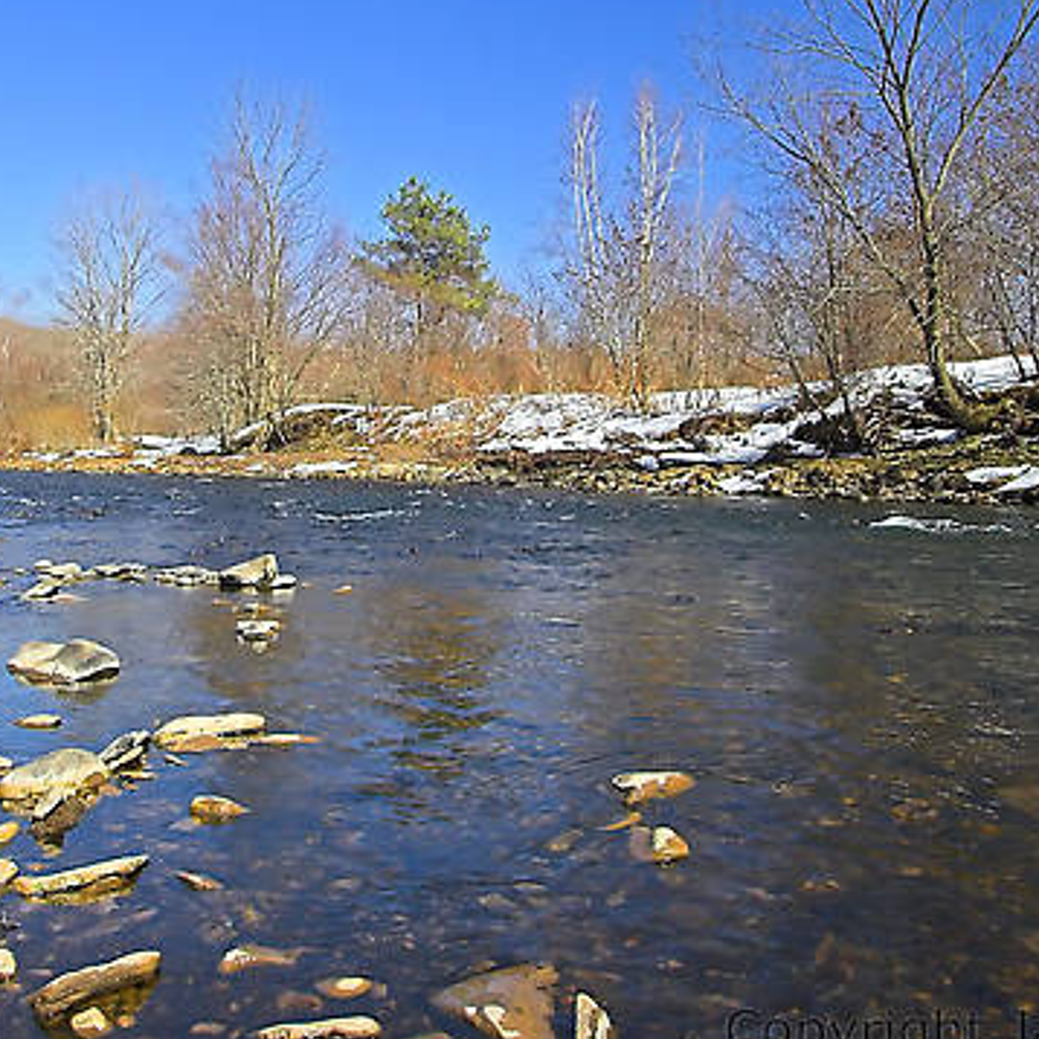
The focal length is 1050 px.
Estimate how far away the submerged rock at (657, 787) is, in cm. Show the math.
Edge pixels: (613, 789), (694, 780)
Physical span: about 35.2 cm
Apparent span = sqrt((694 - 613)^2 + (789 - 780)^2) = 81 px
Distance = focal length * physical span / apparent span = 1050 * 35.2 / 81 = 456.3 cm
